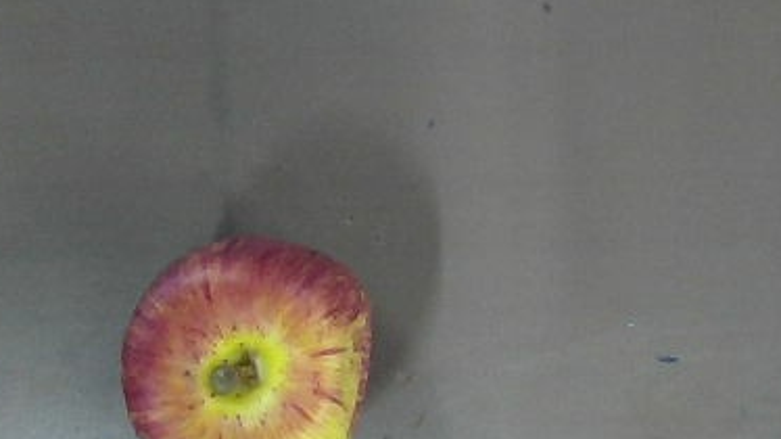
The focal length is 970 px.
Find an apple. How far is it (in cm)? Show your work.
Pixel: (249, 337)
Edges: (128, 330), (363, 399)
Size in pixels = √((363 - 128)² + (399 - 330)²) = 245 px
Physical size ≈ 6.1 cm
Distance from the camera = focal length · physical size / size in pixels = 970 · 6.1 / 245 = 24.2 cm
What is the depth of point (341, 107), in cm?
29.1
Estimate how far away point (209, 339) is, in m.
0.242
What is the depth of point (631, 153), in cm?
29.4
